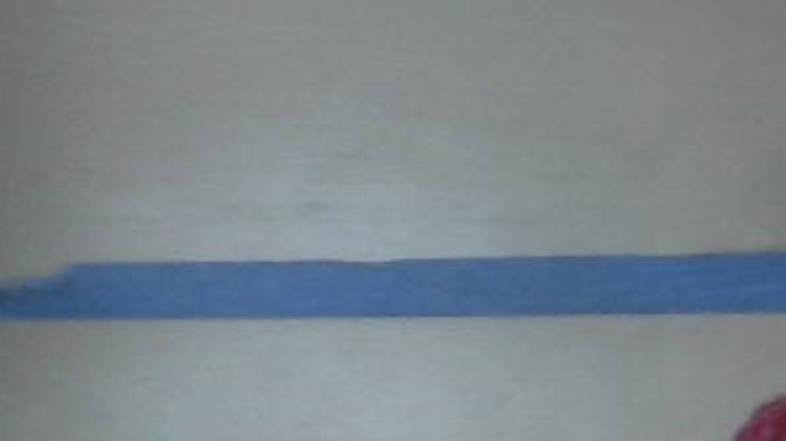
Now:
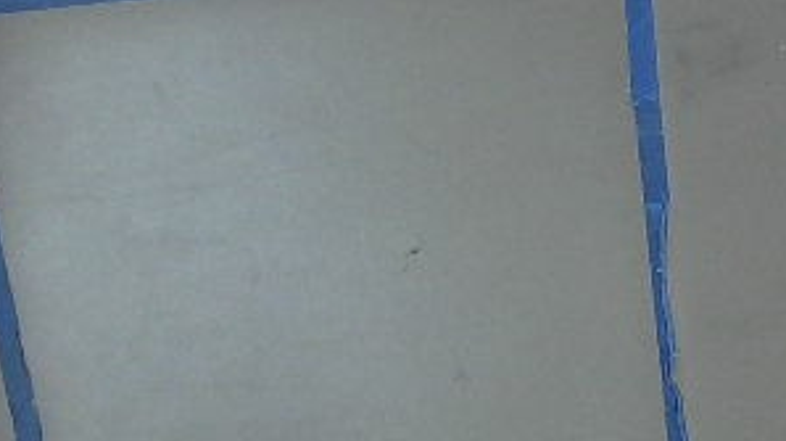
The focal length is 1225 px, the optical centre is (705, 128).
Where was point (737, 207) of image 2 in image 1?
out of view
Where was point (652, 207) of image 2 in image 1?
out of view
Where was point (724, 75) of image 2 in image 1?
out of view
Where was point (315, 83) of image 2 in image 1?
out of view
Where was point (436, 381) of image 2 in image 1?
out of view
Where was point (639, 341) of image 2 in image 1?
out of view
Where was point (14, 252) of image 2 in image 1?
out of view
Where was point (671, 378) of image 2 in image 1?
out of view
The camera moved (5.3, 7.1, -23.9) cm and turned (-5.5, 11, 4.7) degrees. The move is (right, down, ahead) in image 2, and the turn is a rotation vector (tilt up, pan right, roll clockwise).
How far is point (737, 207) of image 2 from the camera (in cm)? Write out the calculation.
Same point in image 1: out of view, so can't triangulate
Depth by eye ≈ 46.4 cm
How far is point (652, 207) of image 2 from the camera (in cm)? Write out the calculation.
Same point in image 1: out of view, so can't triangulate
Depth by eye ≈ 46.1 cm
